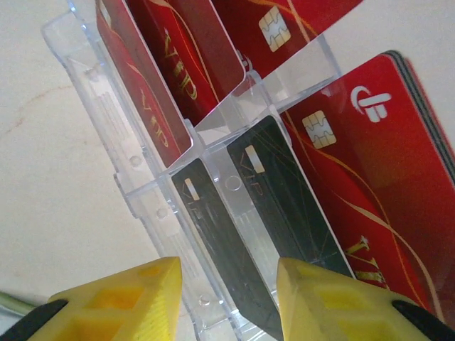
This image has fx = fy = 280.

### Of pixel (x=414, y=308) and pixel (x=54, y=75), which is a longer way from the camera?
Pixel (x=54, y=75)

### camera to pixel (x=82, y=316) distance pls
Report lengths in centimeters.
5.9 cm

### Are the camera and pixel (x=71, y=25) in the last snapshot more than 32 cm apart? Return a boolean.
False

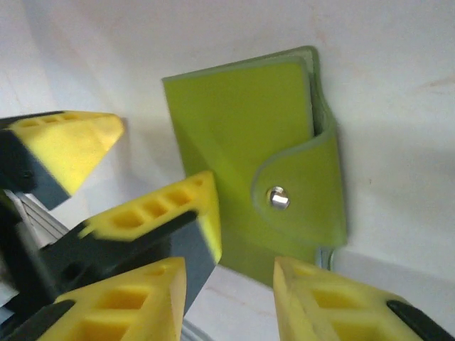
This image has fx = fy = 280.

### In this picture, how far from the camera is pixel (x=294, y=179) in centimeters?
10.9 cm

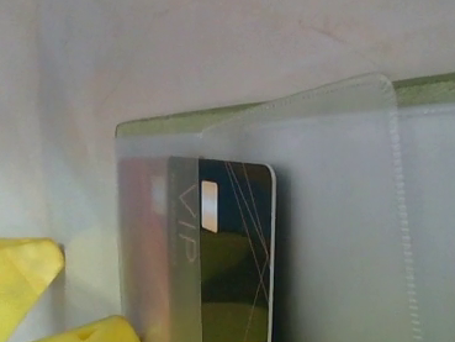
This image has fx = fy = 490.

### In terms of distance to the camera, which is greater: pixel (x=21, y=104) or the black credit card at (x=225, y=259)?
Pixel (x=21, y=104)

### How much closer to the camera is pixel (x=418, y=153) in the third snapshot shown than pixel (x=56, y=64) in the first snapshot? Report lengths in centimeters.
9.8 cm

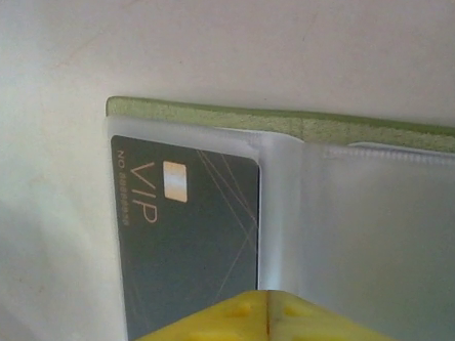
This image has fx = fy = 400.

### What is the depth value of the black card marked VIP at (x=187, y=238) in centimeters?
13.2 cm

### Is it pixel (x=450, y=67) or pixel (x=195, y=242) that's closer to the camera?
Pixel (x=450, y=67)

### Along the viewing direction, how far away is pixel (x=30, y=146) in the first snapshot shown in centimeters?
17.6 cm

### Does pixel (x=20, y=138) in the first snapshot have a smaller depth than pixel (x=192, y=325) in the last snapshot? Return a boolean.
False

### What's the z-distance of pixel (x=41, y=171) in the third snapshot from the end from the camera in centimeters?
17.3 cm

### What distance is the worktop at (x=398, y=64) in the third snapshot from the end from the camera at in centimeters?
8.5 cm

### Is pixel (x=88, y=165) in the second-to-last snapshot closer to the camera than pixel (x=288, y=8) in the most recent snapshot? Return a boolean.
False

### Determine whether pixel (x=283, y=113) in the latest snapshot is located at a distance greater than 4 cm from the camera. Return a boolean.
True

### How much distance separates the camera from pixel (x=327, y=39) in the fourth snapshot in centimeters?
9.3 cm

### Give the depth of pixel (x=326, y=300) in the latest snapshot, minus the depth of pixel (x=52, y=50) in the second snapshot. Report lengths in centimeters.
-12.7 cm

